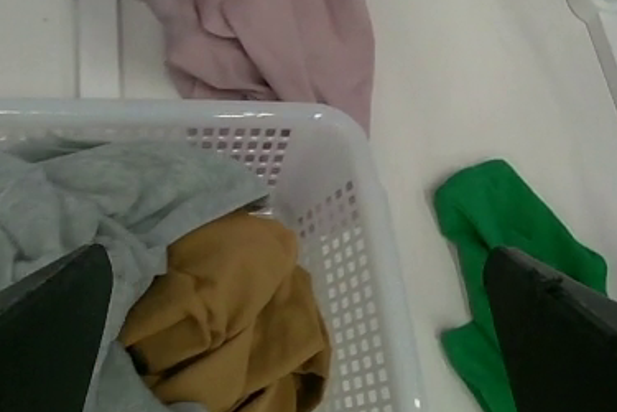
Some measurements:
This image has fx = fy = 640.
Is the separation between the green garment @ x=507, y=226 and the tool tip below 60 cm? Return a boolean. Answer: true
